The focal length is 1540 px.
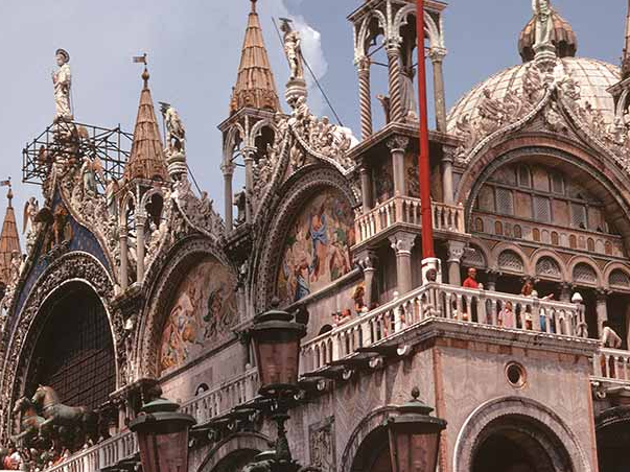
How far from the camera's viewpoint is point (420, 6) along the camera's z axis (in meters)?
27.4

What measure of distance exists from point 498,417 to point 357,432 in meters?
2.35

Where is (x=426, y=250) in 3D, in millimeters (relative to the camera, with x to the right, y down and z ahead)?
(1835, 231, 25250)

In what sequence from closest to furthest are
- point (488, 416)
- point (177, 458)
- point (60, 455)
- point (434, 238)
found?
point (177, 458) → point (488, 416) → point (434, 238) → point (60, 455)

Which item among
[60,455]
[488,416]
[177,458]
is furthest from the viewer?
[60,455]

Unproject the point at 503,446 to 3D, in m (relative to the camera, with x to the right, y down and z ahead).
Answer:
(3.10, 3.47, 25.24)

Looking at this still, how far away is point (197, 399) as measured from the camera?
2928cm

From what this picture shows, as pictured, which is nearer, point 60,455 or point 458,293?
point 458,293

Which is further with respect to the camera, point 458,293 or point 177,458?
point 458,293

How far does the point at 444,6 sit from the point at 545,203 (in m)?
4.45

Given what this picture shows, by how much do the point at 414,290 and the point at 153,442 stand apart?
8.65 meters

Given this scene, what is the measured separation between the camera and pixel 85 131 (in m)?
46.3

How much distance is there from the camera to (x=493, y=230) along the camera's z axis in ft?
95.9

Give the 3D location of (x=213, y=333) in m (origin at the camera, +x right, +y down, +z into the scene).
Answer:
(-2.24, 2.16, 34.20)

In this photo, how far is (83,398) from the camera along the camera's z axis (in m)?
41.1

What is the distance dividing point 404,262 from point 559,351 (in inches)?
156

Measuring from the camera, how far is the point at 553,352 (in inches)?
950

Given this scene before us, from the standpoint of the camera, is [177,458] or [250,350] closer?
[177,458]

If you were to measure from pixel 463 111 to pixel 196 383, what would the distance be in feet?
48.2

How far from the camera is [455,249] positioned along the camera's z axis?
27.5 m

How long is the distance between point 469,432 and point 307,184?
30.2 feet

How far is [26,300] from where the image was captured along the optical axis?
43.8m

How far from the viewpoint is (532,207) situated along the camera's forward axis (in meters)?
29.9
